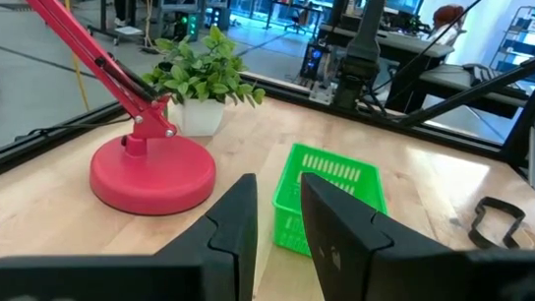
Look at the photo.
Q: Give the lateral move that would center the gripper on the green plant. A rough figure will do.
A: 0.07 metres left
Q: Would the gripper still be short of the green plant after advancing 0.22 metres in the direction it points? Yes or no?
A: yes
